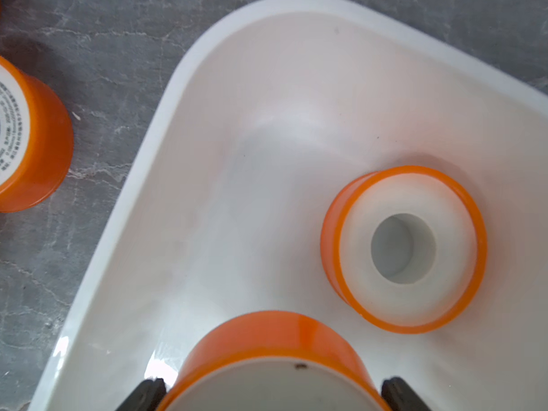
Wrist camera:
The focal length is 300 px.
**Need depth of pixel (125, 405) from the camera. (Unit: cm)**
Roughly 7.4 cm from the viewpoint.

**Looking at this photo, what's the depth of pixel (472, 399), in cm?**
Its depth is about 12.5 cm.

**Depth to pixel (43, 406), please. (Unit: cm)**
It's roughly 9.2 cm from the lens.

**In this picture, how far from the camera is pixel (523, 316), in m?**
Approximately 0.119 m.

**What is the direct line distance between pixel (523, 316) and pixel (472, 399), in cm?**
Somewhere around 3.9 cm.

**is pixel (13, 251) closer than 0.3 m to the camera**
yep

